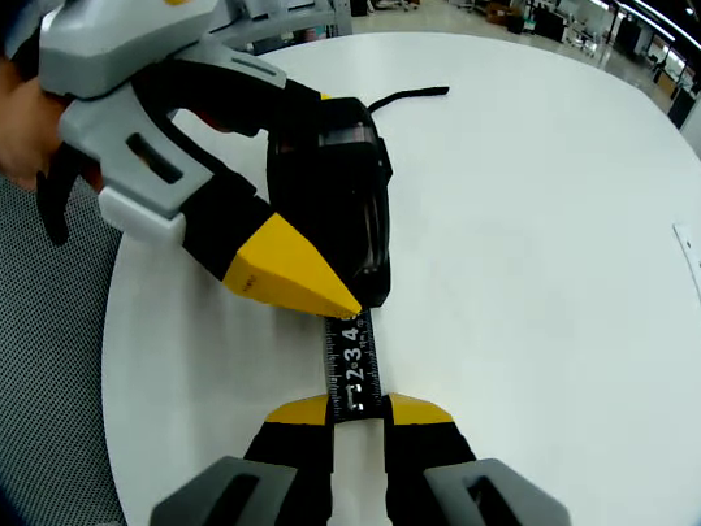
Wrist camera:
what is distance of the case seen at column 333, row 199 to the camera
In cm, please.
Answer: About 9.2 cm from the camera.
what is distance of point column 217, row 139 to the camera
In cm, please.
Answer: About 23.4 cm from the camera.
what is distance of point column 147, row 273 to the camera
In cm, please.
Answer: About 17.3 cm from the camera.
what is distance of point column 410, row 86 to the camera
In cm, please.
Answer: About 24.1 cm from the camera.
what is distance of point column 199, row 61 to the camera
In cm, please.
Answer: About 8.9 cm from the camera.
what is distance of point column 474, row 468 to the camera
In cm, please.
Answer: About 5.0 cm from the camera.
